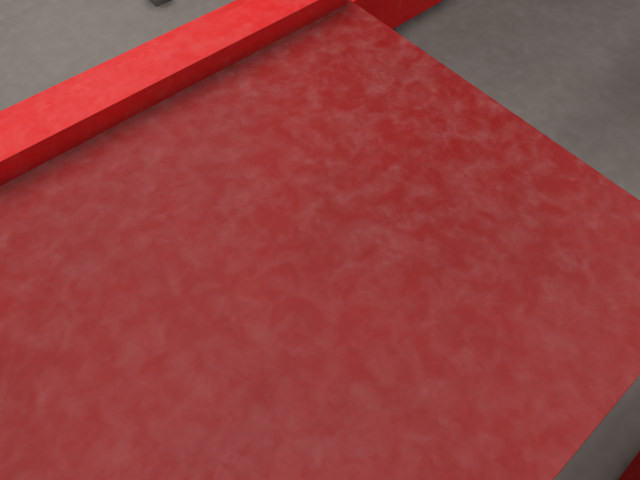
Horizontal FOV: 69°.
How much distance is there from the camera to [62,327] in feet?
2.899

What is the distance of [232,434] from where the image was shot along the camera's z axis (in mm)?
790

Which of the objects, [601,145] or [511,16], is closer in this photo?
[601,145]

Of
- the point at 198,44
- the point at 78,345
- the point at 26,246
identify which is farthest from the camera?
the point at 198,44

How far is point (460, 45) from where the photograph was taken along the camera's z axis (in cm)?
185.3

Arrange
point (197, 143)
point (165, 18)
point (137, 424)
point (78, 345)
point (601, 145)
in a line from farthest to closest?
point (165, 18) > point (601, 145) > point (197, 143) > point (78, 345) > point (137, 424)

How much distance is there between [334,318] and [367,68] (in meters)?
0.715

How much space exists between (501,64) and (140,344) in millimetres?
1642

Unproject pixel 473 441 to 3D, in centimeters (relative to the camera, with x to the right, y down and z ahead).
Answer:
(25.9, 34.0, 78.7)

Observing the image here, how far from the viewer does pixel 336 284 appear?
931 mm

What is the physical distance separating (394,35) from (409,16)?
61.4 cm

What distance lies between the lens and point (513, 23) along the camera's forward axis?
192.5 cm

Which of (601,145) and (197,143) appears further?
(601,145)

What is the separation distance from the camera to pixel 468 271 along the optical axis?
0.947 meters

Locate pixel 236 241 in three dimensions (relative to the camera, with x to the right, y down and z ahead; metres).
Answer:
(-0.176, 0.003, 0.980)

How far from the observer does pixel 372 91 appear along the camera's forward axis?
1.208 meters

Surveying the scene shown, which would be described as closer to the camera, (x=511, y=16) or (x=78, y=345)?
(x=78, y=345)

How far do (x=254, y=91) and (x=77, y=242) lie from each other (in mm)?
565

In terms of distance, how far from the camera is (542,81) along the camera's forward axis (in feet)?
5.745

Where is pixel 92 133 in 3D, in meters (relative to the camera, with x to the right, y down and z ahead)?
(-0.544, -0.255, 1.113)

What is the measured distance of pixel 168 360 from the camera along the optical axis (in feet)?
2.798

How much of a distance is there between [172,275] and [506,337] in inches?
26.06

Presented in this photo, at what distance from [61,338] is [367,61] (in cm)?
99.0
